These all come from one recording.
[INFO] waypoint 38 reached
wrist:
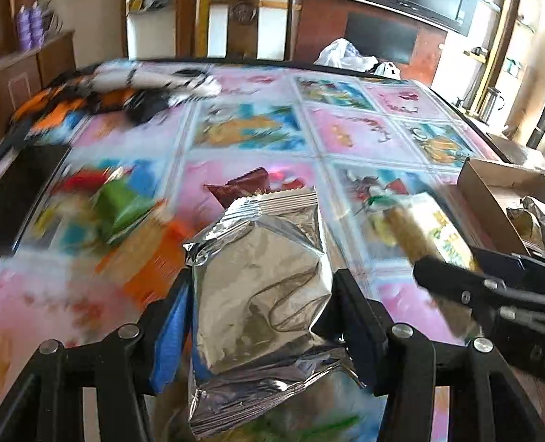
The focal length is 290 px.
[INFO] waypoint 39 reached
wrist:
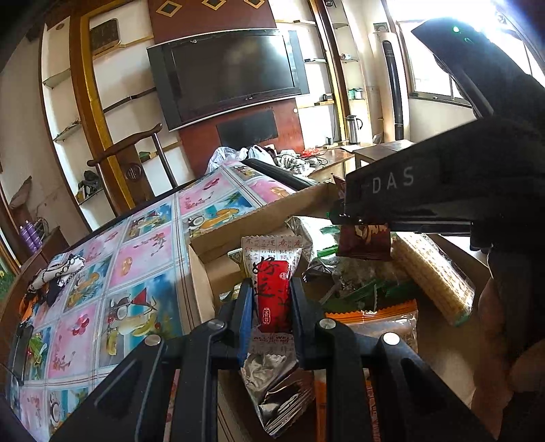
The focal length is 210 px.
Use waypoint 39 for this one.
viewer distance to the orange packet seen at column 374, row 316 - 96 mm
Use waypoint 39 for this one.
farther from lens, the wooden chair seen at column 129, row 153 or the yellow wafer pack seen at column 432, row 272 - the wooden chair
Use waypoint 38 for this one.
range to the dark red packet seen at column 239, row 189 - 247 mm
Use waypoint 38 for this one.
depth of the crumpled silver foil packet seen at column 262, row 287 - 105 mm
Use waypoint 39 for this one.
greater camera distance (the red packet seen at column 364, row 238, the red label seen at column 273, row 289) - the red packet
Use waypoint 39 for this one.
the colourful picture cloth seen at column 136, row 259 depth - 304 mm
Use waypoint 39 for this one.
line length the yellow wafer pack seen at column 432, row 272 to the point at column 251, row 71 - 1703 mm
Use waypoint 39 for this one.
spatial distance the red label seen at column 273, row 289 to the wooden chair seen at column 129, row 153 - 1129 mm
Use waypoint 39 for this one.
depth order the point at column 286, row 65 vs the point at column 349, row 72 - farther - the point at column 349, row 72
